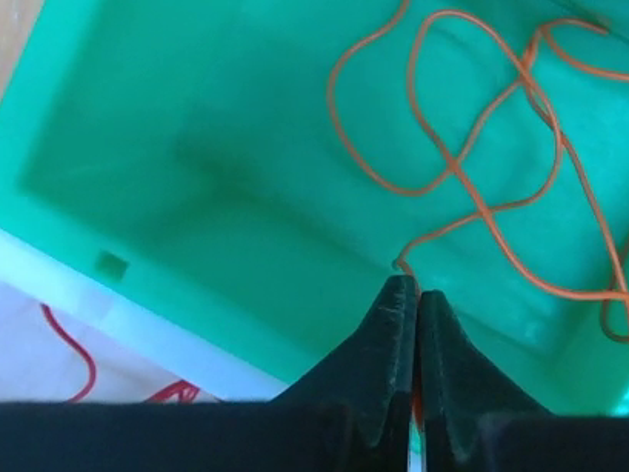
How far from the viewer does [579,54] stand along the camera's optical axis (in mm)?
189

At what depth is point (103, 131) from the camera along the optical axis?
0.165 m

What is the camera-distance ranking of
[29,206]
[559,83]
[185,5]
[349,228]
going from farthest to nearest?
1. [349,228]
2. [559,83]
3. [185,5]
4. [29,206]

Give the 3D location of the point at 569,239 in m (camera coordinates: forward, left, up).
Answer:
(0.202, -0.081, -0.001)

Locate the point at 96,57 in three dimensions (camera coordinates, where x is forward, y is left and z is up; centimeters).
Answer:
(14.7, 4.5, 3.8)

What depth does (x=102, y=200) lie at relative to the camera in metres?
0.160

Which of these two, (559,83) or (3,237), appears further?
(559,83)

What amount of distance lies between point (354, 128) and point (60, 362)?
0.108 m

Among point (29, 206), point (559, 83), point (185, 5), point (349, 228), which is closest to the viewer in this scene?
point (29, 206)

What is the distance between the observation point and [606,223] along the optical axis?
0.647 ft

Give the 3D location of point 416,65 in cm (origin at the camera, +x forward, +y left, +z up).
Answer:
(20.0, -3.1, 5.2)

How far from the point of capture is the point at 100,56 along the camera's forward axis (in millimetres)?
148

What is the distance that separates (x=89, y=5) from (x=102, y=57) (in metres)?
0.014

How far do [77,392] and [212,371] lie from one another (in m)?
0.085

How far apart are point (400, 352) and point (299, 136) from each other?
0.400ft

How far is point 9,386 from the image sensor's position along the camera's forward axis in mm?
187

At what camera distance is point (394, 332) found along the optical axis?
0.362 ft

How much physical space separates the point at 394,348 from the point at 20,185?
9.0 centimetres

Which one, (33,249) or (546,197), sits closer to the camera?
(33,249)

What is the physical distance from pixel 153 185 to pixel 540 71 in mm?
116

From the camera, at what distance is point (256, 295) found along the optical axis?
153mm

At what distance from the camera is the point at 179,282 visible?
0.146 meters
